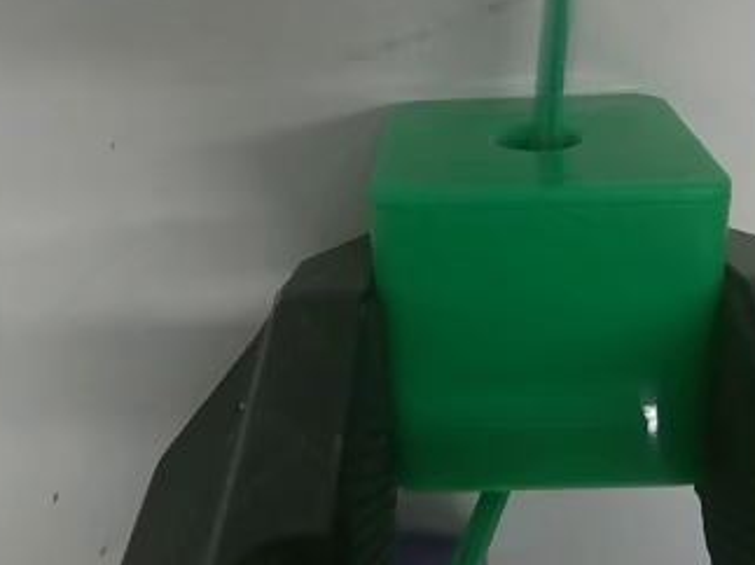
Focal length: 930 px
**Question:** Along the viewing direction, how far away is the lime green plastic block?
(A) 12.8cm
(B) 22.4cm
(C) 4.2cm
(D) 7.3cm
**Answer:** (D) 7.3cm

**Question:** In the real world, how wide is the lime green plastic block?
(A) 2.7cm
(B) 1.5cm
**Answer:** (A) 2.7cm

